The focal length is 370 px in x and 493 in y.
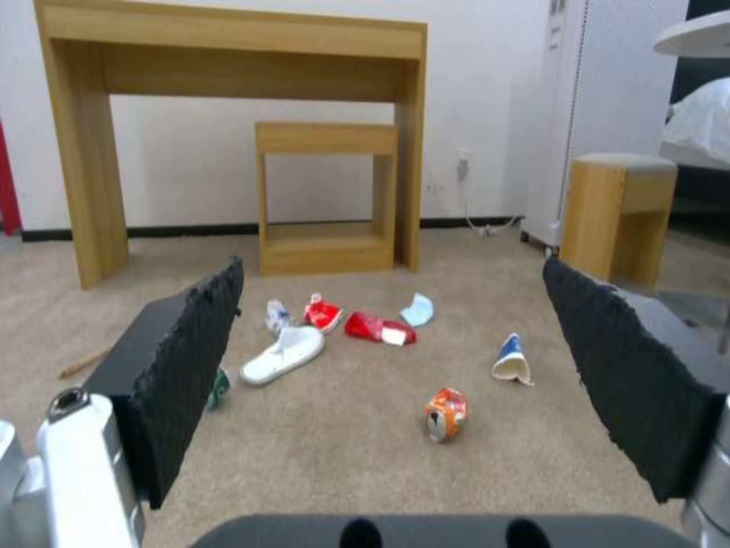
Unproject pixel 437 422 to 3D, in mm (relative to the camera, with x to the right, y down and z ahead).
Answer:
(153, 238, 773)

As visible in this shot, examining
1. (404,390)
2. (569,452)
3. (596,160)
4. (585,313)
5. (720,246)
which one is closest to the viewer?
(585,313)

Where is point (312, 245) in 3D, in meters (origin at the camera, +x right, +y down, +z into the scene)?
(-0.237, -0.092, 1.597)

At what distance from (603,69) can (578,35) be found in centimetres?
17.5

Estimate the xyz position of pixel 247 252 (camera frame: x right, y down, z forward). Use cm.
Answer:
(-59.0, -7.9, 180.3)

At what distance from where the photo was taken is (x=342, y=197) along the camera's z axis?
2.118 m

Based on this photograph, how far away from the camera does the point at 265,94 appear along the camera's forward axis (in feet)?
5.536

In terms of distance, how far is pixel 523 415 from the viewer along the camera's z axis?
86.2 cm

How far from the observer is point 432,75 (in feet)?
6.879

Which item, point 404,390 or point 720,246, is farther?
point 720,246

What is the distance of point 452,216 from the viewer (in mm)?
2299

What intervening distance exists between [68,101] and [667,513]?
6.202ft

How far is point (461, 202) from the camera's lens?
2.291 metres

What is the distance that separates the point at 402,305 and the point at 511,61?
1.512 meters

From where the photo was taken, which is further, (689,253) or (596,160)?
(689,253)

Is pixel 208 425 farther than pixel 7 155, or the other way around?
pixel 7 155

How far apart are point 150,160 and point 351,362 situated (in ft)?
5.063

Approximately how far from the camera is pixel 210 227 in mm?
2013

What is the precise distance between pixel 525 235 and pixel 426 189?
612 millimetres

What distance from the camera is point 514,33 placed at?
6.976 feet

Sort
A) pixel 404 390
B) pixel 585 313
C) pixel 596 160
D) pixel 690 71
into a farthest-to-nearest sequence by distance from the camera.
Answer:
pixel 690 71, pixel 596 160, pixel 404 390, pixel 585 313

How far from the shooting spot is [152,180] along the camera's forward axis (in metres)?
1.919

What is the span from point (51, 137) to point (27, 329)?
3.449 ft
